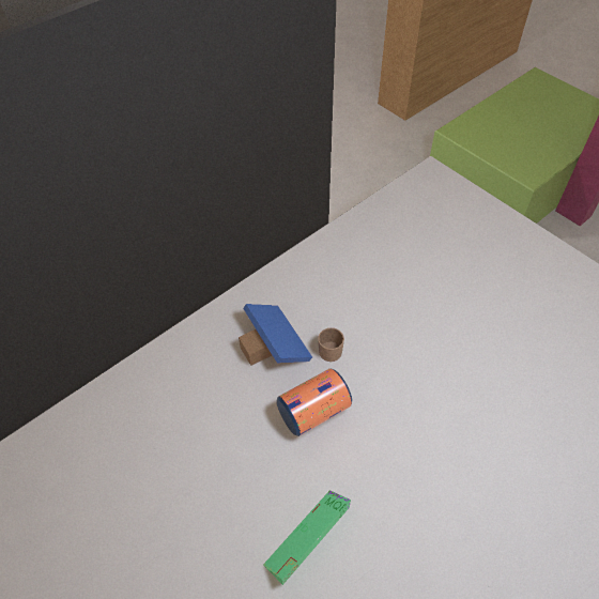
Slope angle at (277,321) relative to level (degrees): 38 degrees
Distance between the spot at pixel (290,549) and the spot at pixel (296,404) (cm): 22 cm
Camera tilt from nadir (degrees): 37 degrees
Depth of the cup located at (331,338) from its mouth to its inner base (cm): 4 cm
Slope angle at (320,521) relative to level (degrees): 42 degrees
